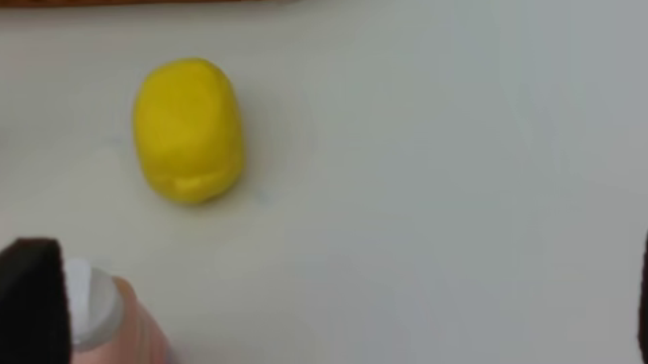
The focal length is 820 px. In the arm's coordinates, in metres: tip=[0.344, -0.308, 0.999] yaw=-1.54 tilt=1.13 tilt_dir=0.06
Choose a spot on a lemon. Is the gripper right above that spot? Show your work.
Lemon: at (189, 128)
Where the gripper would land: below the picture
Offset right in the picture ≈ -0.078 m
Offset up in the picture ≈ 0.191 m
Picture right, in the arm's axes = (cos(yaw), sin(yaw)) = (cos(-1.54), sin(-1.54)) = (0.031, -1.000)
Picture up, in the arm's axes = (-sin(yaw), cos(yaw)) = (1.000, 0.031)
Move = offset right × picture right + offset up × picture up = -0.078 × (0.031, -1.000) + 0.191 × (1.000, 0.031) = (0.189, 0.084) m
Goal = tip + move = (0.344, -0.308) + (0.189, 0.084) = (0.533, -0.224) m
Distance to move = √(0.189² + 0.084²) = 0.207 m
Lined up (within 0.02 m)? 0.207 ≥ 0.02, so no
